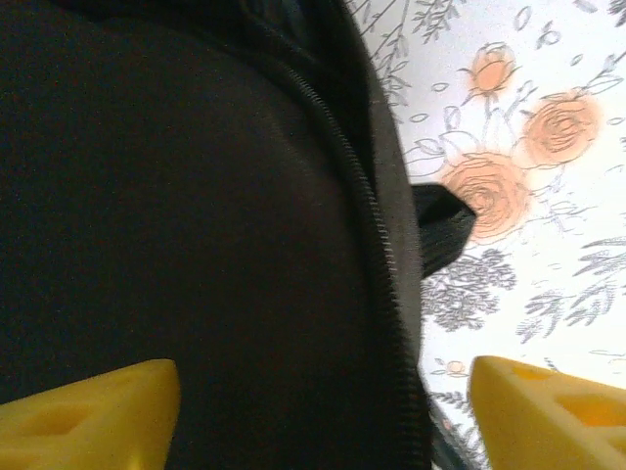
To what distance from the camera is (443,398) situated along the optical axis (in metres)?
0.210

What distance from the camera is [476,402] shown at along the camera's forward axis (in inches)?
3.38

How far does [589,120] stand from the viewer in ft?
0.516

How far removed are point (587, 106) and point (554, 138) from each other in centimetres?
1.7

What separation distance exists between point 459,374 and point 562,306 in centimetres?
6.2

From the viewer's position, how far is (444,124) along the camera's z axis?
173mm

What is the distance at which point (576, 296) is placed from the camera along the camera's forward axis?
17.7 cm

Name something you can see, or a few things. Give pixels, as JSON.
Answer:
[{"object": "zip", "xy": [367, 215]}]

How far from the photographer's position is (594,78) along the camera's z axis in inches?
6.03

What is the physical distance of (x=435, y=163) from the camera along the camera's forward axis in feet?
0.586

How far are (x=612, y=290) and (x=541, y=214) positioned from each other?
47 mm

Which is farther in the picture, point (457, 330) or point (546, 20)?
point (457, 330)

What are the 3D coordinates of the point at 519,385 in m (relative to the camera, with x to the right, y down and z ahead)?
(0.040, 0.029, 0.074)

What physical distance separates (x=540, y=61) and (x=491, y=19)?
0.088 ft

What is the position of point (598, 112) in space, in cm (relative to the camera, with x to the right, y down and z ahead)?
(11.6, -5.1, 15.6)

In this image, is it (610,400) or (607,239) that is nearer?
(610,400)

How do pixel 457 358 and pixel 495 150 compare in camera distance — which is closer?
pixel 495 150

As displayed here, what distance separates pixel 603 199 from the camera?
0.536 ft
